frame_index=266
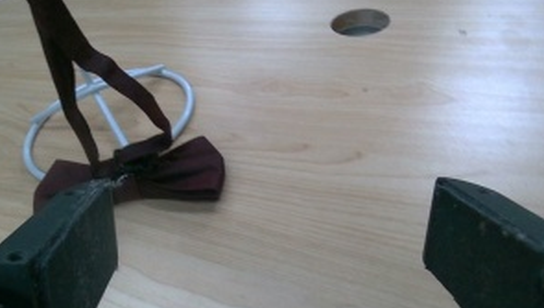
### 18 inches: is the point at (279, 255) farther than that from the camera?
no

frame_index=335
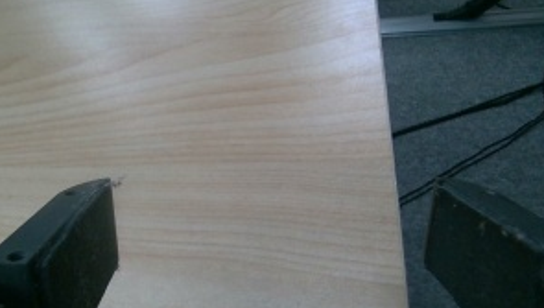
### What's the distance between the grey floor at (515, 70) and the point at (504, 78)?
around 1.6 inches

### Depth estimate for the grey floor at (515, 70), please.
around 44.4 inches

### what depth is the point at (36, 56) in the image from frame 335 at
around 9.0 inches

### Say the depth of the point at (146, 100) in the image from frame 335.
around 7.4 inches

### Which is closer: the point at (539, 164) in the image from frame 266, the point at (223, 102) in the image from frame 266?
the point at (539, 164) in the image from frame 266

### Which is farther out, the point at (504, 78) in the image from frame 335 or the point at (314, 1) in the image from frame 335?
the point at (504, 78) in the image from frame 335

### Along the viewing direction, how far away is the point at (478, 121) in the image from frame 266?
around 9.9 inches

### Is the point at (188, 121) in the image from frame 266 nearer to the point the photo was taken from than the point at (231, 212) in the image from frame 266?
no

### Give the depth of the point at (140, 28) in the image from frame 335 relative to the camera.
around 9.1 inches

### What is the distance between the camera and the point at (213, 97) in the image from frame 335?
around 7.2 inches

